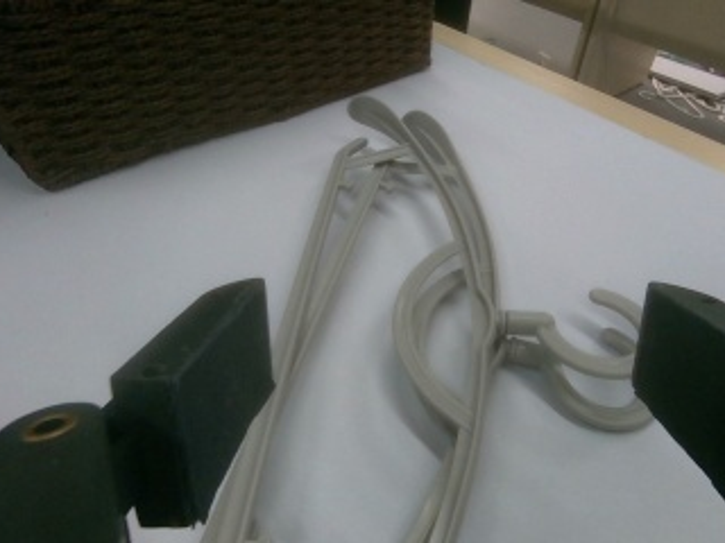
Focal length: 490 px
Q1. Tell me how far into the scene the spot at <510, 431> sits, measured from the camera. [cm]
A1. around 22.9 cm

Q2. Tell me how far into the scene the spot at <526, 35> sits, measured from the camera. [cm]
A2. around 218.9 cm

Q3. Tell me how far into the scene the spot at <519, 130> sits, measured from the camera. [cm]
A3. around 43.0 cm

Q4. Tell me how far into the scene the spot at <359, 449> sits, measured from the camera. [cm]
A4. around 22.5 cm

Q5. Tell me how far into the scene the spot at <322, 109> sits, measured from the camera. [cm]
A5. around 45.6 cm

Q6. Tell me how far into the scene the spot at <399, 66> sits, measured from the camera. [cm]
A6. around 49.1 cm

